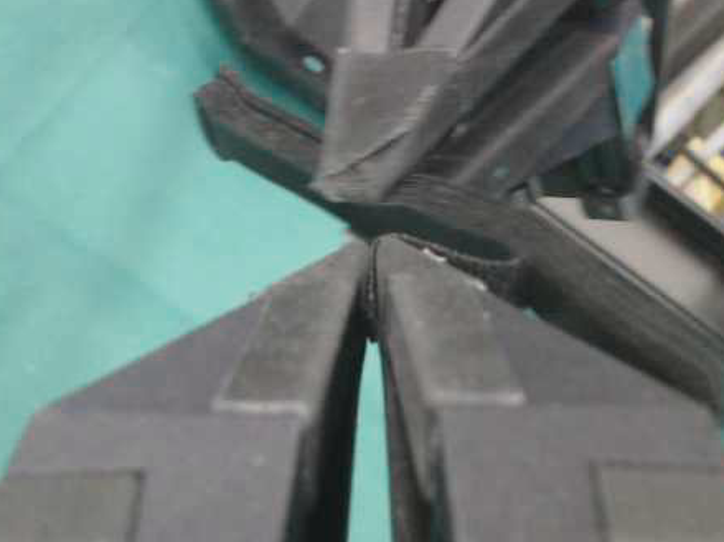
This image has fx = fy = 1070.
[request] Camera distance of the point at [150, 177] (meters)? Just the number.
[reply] 0.476
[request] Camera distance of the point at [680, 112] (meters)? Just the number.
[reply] 2.870
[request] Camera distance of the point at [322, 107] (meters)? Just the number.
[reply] 0.590
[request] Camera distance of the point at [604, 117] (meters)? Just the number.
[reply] 0.235
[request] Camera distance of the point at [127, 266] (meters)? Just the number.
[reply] 0.430
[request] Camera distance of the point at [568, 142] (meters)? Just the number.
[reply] 0.230
